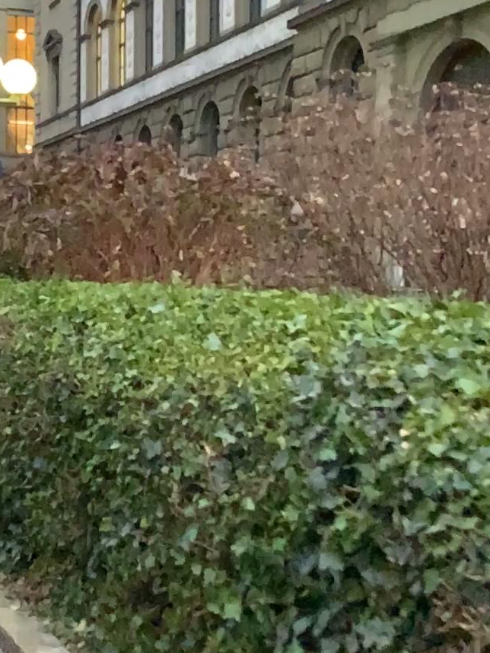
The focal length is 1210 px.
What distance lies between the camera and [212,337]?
172 inches

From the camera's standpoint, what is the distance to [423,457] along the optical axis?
2.81 metres

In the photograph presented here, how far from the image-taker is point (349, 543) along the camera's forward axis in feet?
9.83

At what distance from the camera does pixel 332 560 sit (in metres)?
3.03

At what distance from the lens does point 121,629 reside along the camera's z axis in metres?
4.23

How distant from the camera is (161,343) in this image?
15.2ft

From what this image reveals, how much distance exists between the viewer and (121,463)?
14.5ft

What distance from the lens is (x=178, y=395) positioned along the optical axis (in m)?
4.13
